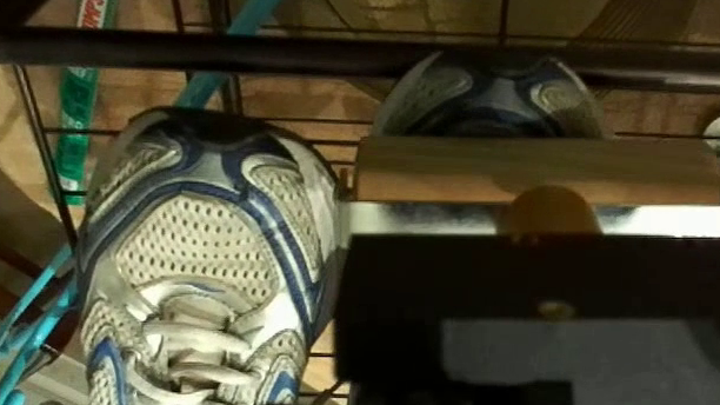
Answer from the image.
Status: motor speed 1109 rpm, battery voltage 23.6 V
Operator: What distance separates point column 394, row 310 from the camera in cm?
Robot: 12.5 cm.
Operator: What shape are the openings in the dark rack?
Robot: Roughly rectangular
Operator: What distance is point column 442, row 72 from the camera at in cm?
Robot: 28.9 cm.
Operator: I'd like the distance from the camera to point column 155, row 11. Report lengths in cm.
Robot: 65.0 cm.
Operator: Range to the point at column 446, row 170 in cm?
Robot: 21.2 cm.
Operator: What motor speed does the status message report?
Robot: 1109 rpm
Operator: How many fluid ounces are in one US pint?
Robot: 16 fluid ounces
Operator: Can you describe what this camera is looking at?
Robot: A worn white and silver running shoe with blue trim sits on a dark wire rack, and the toe of a similar shoe shows behind a strip of wood. A large black object blocks the lower right of the view. Light-blue strips and a green item with lettering are on the left.
